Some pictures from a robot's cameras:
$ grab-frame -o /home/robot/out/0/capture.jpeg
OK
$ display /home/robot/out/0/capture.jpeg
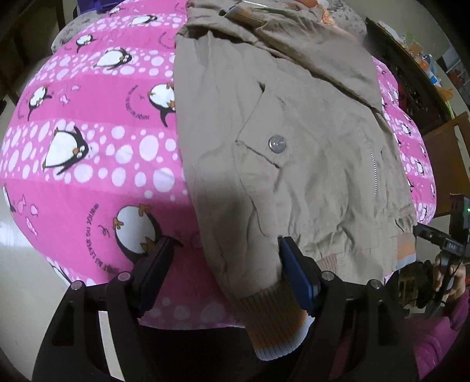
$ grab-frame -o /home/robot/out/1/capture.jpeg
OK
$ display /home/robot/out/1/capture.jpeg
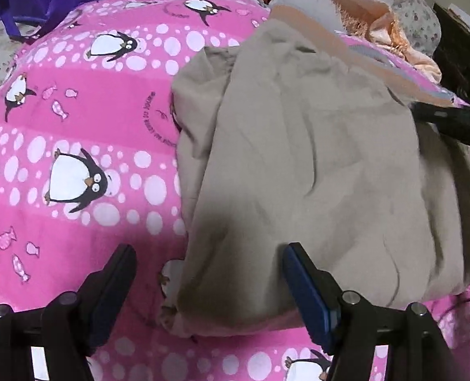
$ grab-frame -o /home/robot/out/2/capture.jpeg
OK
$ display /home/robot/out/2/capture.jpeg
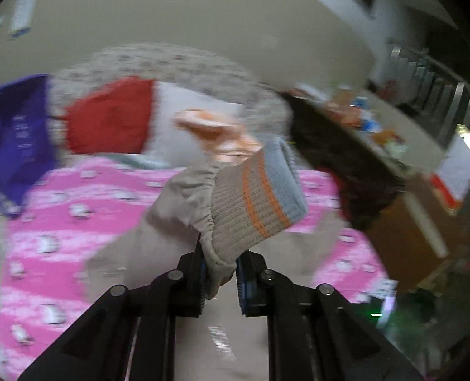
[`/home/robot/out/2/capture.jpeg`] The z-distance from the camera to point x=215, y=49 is 85.1 cm.
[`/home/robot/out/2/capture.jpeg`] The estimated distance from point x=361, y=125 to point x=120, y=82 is 151.7 cm.
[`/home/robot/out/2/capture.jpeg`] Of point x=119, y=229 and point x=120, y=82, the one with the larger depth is point x=120, y=82.
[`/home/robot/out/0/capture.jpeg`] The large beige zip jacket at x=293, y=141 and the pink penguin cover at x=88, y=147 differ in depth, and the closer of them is the pink penguin cover.
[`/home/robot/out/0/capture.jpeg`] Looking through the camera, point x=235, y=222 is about 12.0 cm away.
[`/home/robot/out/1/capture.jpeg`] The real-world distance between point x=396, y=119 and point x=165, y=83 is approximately 21.1 cm.
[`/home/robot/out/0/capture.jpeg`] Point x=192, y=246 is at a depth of 13.4 cm.
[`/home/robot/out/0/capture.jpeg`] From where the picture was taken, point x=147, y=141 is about 14.9 cm away.
